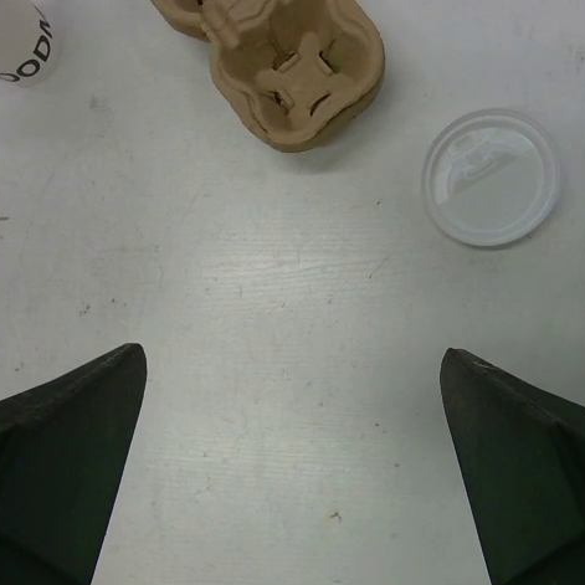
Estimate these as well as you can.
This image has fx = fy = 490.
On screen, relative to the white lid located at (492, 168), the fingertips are lower.
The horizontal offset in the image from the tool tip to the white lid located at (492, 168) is 14.0 centimetres to the right.
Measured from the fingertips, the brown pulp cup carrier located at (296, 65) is 28.8 centimetres away.
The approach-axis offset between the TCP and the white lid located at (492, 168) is 21.2 centimetres.
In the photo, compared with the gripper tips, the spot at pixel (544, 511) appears lower.
